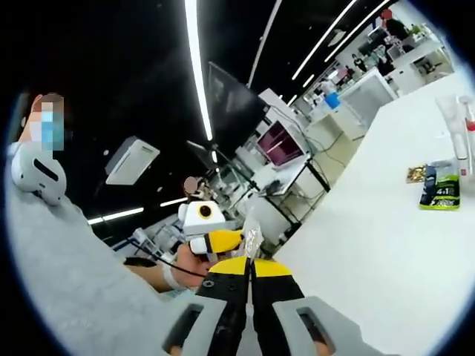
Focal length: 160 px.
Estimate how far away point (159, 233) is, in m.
4.101
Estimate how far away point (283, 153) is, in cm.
84.9
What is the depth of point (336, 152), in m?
2.773
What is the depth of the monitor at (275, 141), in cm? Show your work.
Actual size: about 20.7 cm
Opposite edges: (267, 131), (290, 160)
Apparent size = sqrt((290 - 267)^2 + (160 - 131)^2) = 37 px
Distance from the camera = focal length * actual size / apparent size = 160 * 20.7 / 37 = 89.5 cm
